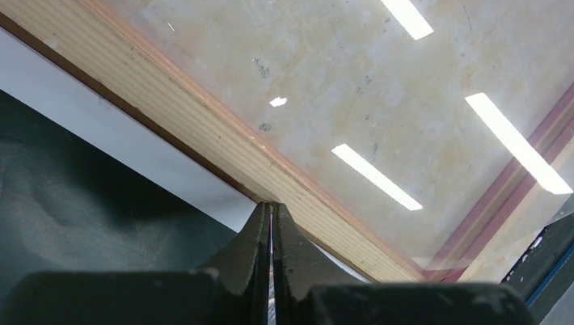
Question: In terms of depth, which comes first from the camera: the surface at (138,100) or the surface at (462,196)?
Answer: surface at (138,100)

Question: In terms of depth, which comes first from the camera: the surface at (498,230) or the surface at (356,276)?
Answer: surface at (356,276)

Question: In terms of depth, which comes first from the camera: the surface at (47,160) or the surface at (382,116)?
Answer: surface at (47,160)

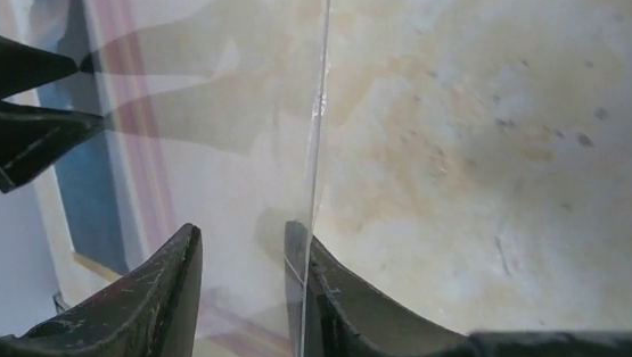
Question: In terms of depth, which comes first from the camera: the surface at (198,134) or the surface at (550,113)?
Answer: surface at (550,113)

Question: In terms of depth, which comes first from the camera: the surface at (377,243) or the surface at (410,61)?
Answer: surface at (410,61)

Question: In terms of depth, which comes first from the camera: the surface at (395,188) or the surface at (507,142)?
Answer: surface at (507,142)

